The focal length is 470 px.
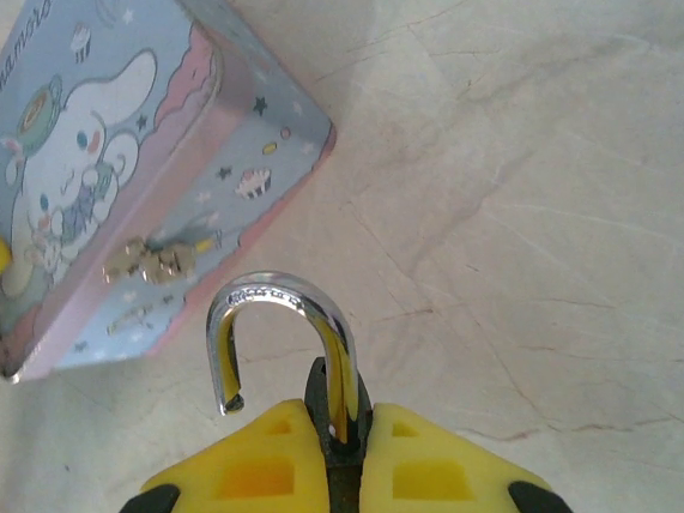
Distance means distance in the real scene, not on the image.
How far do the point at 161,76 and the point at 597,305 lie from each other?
0.165 m

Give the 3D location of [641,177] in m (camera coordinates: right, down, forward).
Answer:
(0.096, -0.025, 0.151)

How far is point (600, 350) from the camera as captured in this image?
154mm

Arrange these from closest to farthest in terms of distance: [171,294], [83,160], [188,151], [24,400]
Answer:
[188,151] < [83,160] < [171,294] < [24,400]

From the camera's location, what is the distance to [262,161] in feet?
0.602

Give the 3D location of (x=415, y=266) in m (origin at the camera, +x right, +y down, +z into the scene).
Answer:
(0.029, 0.004, 0.188)

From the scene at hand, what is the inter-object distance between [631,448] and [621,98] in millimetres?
113

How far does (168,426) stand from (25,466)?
0.155m

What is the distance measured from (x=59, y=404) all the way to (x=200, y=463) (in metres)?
0.298

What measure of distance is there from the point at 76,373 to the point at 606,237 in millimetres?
307

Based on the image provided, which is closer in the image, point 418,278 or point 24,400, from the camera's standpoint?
point 418,278

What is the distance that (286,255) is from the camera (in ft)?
0.719

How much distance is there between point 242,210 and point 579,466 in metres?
0.157

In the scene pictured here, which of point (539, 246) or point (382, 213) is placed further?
point (382, 213)

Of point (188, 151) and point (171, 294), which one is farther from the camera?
point (171, 294)

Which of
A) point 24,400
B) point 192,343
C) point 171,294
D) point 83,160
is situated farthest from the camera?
point 24,400

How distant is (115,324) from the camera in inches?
8.32

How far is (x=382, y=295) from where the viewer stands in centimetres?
19.4

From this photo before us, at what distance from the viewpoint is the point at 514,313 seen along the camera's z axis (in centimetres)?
16.8

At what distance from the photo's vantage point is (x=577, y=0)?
0.163 m

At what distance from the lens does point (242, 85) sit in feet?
0.516

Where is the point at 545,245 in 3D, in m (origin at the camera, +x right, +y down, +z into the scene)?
(0.071, -0.004, 0.164)

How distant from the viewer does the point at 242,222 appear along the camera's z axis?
209 millimetres
